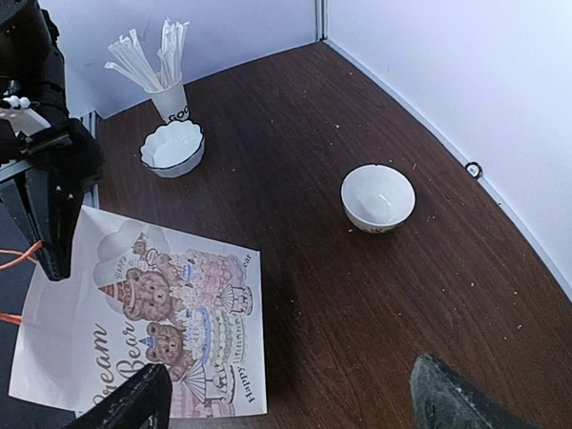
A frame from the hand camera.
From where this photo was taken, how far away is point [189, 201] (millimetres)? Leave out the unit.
583

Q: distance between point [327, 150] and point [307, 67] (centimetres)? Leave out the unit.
31.4

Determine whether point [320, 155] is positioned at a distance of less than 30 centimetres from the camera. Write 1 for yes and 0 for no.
0

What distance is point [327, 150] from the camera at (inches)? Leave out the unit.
24.7

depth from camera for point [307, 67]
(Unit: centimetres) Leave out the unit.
79.7

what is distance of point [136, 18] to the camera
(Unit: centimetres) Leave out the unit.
65.1

